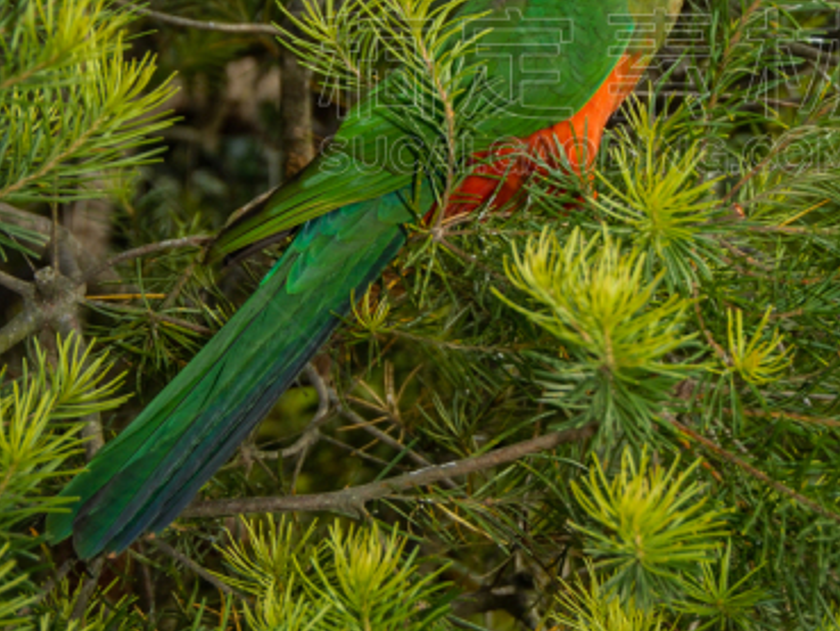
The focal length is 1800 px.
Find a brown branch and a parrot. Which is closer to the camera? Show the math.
Brown branch: pixel (388, 486), depth ~ 59.8 cm
Parrot: pixel (376, 181), depth ~ 68.6 cm
Comparison: 59.8 < 68.6
Answer: brown branch
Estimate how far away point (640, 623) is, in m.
0.56
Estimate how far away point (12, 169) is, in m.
0.51
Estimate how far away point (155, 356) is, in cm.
70.9
